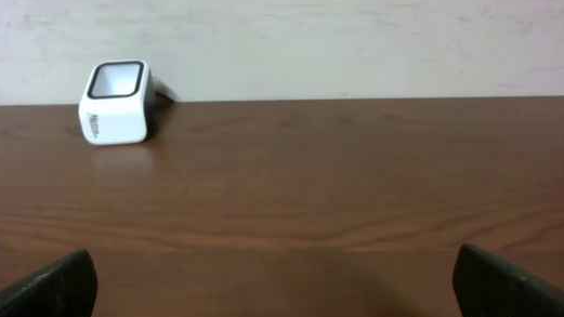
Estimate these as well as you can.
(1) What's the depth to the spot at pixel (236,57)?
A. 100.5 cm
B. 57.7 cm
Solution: B. 57.7 cm
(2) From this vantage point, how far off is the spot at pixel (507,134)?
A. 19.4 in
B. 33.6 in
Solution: A. 19.4 in
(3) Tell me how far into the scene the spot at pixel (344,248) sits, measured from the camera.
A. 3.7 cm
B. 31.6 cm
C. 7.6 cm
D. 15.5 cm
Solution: B. 31.6 cm
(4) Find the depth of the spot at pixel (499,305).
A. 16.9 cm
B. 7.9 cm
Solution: B. 7.9 cm
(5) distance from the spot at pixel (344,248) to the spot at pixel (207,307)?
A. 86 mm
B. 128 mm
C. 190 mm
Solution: B. 128 mm
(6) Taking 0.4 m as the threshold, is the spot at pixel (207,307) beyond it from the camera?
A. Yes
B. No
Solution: B. No
